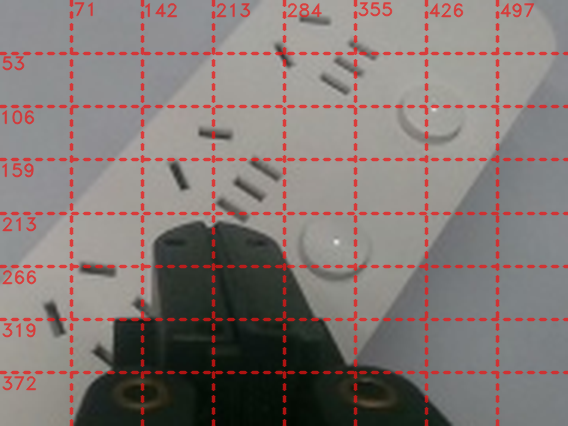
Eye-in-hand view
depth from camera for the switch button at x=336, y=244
Approximately 15.1 centimeters.
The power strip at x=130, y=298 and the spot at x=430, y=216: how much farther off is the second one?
Approximately 2.2 centimeters.
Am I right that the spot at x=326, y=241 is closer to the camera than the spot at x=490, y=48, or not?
Yes
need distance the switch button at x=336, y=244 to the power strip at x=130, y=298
The distance is about 4.5 centimeters.
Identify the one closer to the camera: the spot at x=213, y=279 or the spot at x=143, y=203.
Looks like the spot at x=213, y=279.
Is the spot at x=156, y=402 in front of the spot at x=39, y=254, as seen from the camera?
Yes
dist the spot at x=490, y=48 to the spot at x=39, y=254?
~12.0 centimeters
